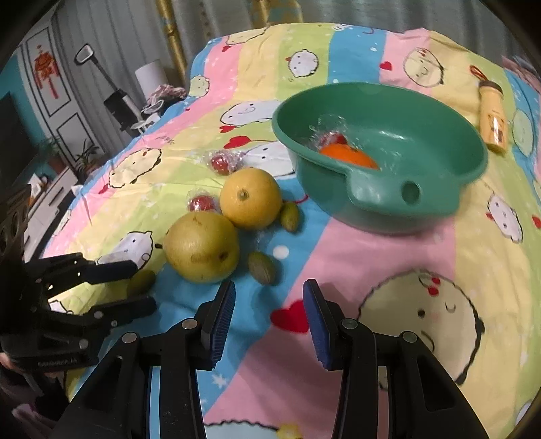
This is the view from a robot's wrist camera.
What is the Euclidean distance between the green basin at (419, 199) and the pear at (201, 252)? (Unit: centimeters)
13.1

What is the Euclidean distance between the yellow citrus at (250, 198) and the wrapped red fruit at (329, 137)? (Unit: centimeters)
12.3

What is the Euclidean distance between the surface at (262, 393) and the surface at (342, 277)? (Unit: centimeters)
9.7

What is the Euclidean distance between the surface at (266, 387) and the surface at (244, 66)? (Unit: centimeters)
63.3

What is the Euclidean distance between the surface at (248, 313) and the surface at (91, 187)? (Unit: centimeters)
47.8

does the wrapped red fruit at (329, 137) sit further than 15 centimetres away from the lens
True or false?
true

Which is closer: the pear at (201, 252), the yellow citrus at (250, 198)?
pear

